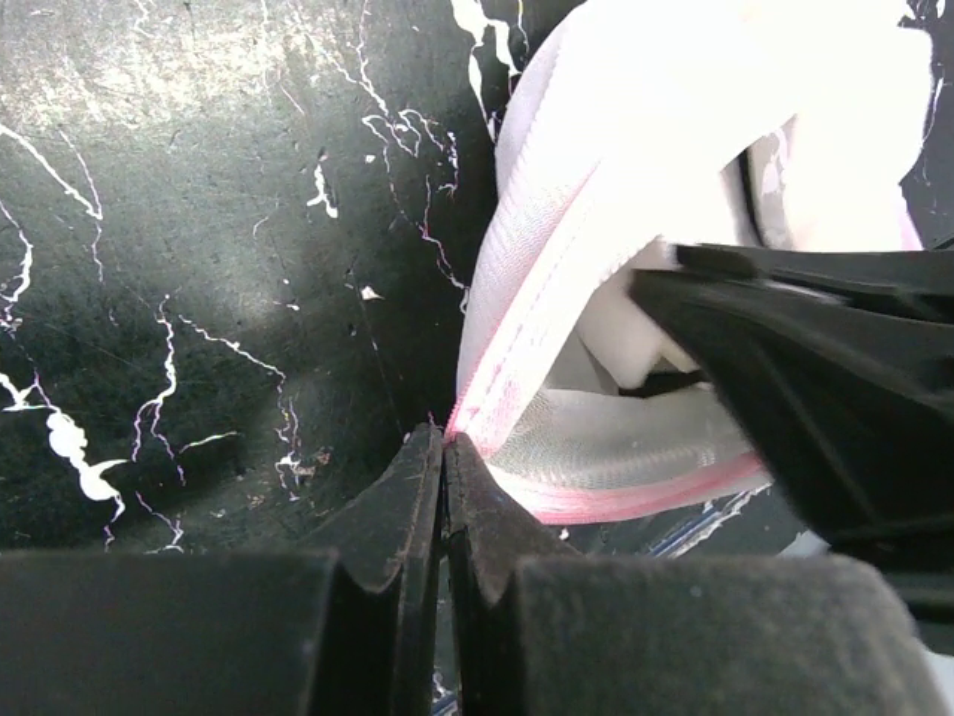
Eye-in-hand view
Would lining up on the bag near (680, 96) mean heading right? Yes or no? yes
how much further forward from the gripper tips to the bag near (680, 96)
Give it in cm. 6.0 cm
